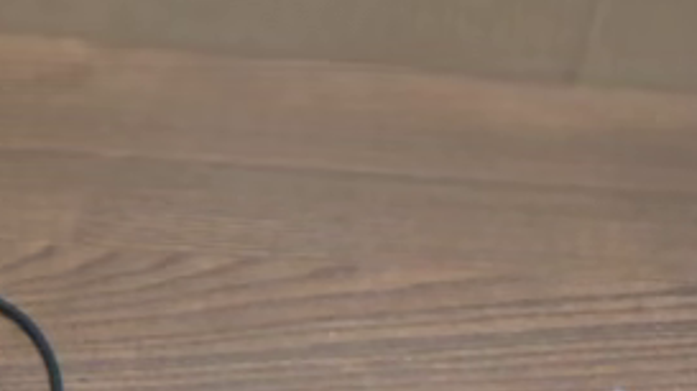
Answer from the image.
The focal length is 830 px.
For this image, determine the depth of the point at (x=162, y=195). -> Looks like 435 mm.
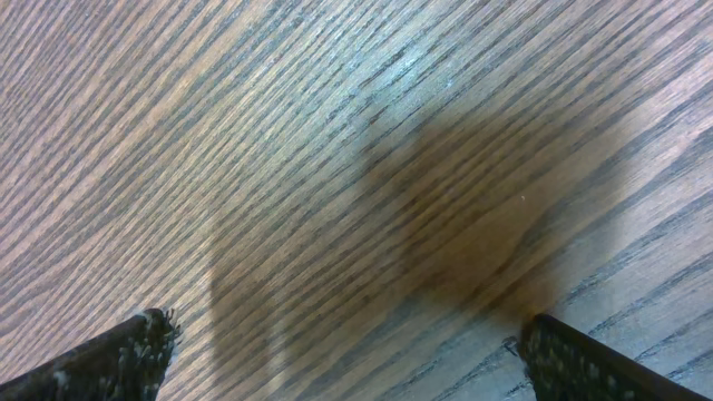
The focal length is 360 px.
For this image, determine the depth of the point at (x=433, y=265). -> Looks like 102 mm.
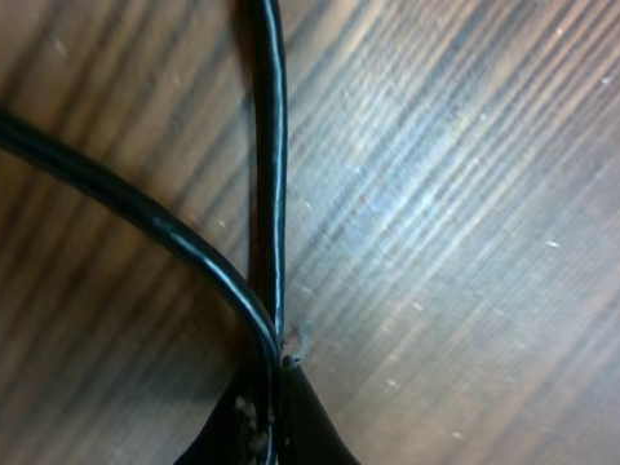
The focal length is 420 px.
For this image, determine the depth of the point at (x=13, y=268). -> Looks like 68 mm.
